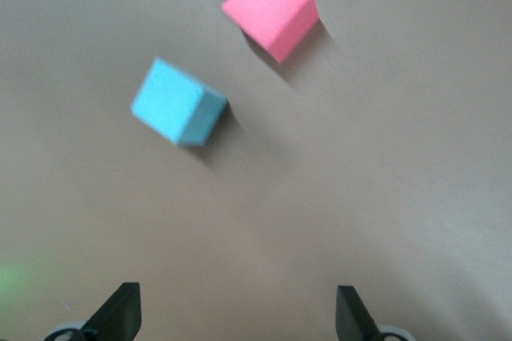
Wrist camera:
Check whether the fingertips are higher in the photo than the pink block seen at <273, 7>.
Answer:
no
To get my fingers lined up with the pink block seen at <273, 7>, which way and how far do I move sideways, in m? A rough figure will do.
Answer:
right: 0.02
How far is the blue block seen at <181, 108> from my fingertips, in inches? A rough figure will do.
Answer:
8
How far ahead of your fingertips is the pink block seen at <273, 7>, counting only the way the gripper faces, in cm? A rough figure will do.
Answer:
15
